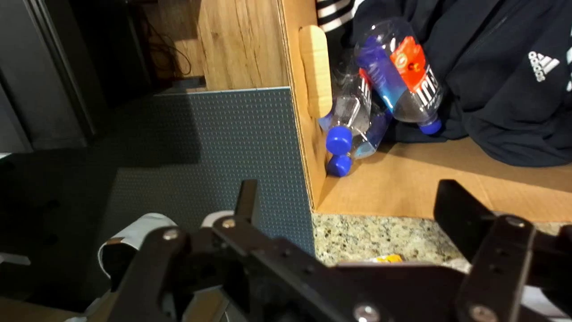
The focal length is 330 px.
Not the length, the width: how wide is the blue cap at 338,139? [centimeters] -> Probably around 2.9 centimeters.
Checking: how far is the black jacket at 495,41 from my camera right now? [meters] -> 0.367 meters, roughly.
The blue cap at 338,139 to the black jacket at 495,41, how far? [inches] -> It's about 8.1 inches.
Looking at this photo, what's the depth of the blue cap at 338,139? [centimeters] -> It's 37.9 centimeters away.
